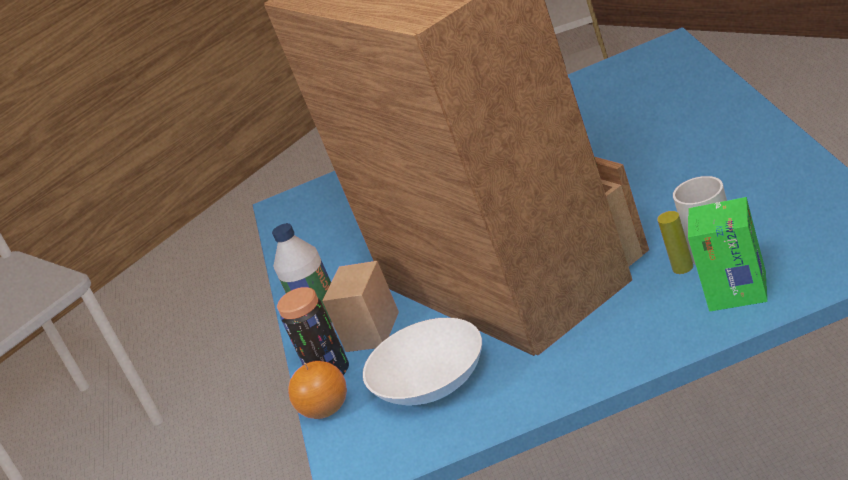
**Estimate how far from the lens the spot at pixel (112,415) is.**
371 cm

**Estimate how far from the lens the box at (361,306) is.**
194 cm

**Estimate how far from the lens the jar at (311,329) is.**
189 cm

